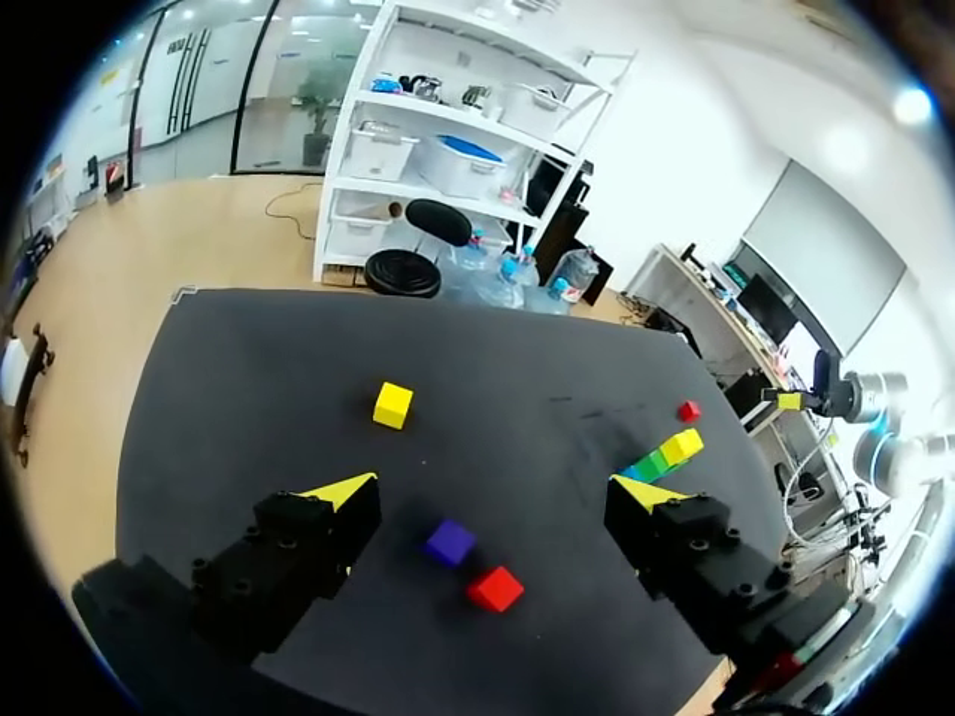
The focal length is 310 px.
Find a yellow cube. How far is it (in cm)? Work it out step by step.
Location: (393, 403)
Opposite edges: (386, 424), (399, 387)
Apparent span = √((399 − 386)² + (424 − 387)²) = 39 px
Physical span ≈ 3.8 cm
Depth = focal length × physical span / apparent span = 310 × 3.8 / 39 = 30.2 cm
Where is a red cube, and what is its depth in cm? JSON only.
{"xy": [496, 589], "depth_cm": 20.2}
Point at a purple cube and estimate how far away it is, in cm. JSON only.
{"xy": [449, 545], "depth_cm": 21.6}
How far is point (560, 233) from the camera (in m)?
1.827
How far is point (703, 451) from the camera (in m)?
0.494
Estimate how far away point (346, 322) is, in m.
0.359
